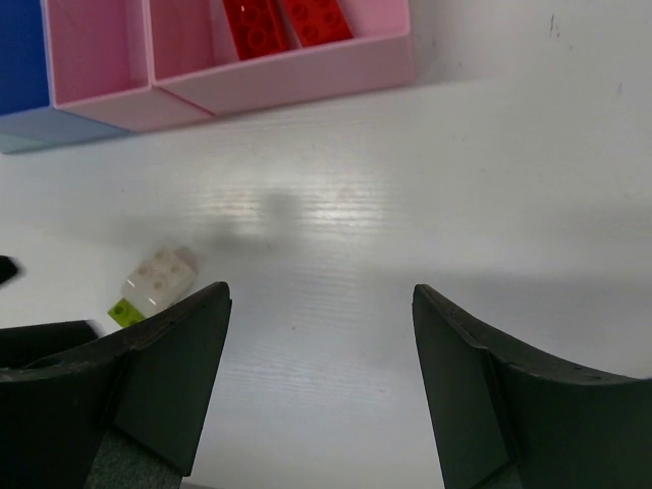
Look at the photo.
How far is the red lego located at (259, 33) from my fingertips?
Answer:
0.200 meters
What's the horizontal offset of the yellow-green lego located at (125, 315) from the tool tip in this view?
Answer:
left by 0.150 meters
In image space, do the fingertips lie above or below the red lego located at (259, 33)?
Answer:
below
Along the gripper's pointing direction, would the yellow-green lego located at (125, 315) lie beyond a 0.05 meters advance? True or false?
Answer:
true
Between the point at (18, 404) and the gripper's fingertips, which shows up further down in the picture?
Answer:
the point at (18, 404)
